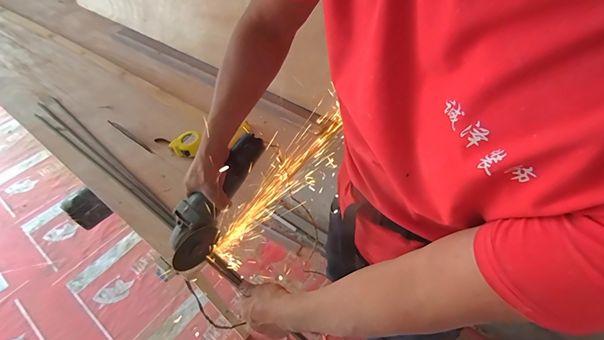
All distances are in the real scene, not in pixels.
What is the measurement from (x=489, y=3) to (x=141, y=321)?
158.6cm

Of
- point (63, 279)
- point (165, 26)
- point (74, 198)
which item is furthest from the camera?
point (63, 279)

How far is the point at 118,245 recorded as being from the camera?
1.556 metres

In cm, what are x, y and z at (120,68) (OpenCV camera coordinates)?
(-63.5, -35.7, 106.5)

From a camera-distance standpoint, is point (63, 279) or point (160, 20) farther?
point (63, 279)

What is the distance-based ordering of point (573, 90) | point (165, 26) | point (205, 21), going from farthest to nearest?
point (165, 26), point (205, 21), point (573, 90)

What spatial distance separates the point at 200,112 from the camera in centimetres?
87.8

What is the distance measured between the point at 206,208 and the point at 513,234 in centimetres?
46.7

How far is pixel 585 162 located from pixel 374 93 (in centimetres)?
15.8

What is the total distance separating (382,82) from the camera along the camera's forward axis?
0.826ft

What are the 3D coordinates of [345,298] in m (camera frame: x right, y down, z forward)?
(0.052, 0.149, 0.346)

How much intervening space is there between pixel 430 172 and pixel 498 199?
0.053 m

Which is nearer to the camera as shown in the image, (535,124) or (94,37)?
(535,124)

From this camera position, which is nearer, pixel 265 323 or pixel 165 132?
pixel 265 323

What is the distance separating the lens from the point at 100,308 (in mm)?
1349

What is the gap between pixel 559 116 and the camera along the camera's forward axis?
0.498 feet

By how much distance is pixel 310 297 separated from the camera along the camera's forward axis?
410 mm

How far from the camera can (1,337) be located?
4.133 feet

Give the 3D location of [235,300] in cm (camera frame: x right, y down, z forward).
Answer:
(-28.9, 57.5, 133.6)

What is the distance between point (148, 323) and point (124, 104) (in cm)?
93.9

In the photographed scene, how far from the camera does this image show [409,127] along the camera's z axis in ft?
0.818

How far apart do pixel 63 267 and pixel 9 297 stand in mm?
198

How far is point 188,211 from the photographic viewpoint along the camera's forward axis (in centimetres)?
54.9
